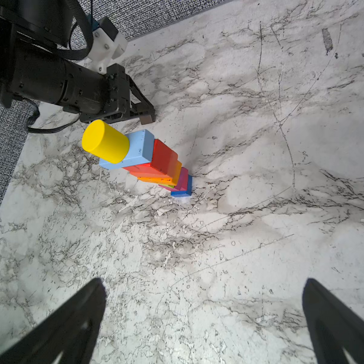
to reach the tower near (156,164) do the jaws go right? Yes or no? No
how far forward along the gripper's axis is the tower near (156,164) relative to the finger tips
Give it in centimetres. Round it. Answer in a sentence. For the fingertips to be even with the tower near (156,164), the arm must advance 14 centimetres.
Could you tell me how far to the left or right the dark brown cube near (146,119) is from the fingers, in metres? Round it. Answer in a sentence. The side-to-side move that centers the gripper on the dark brown cube near (146,119) is 0.11 metres left.
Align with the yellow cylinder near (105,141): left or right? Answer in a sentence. To grasp the yellow cylinder near (105,141), the jaws have to slide left.
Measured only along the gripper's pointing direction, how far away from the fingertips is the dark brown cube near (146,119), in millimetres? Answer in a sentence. The along-axis distance from the fingertips to the dark brown cube near (146,119) works out to 342 millimetres.
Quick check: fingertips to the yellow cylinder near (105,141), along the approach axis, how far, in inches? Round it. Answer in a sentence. The remaining forward travel before the fingers are even with the yellow cylinder near (105,141) is 5 inches.
